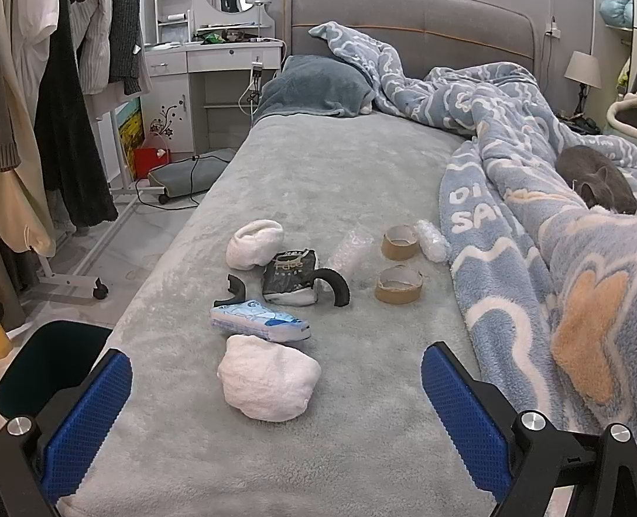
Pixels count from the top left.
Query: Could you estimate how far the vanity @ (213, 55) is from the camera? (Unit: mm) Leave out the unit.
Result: 1527
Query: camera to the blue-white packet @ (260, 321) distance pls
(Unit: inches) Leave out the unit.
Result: 10.7
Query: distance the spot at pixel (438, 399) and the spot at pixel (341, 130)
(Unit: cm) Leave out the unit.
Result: 91.1
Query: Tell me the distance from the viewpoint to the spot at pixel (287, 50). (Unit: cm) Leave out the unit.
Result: 160.2
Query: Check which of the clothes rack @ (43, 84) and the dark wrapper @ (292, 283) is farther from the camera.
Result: clothes rack
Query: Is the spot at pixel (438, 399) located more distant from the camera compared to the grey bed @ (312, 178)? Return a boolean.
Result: False
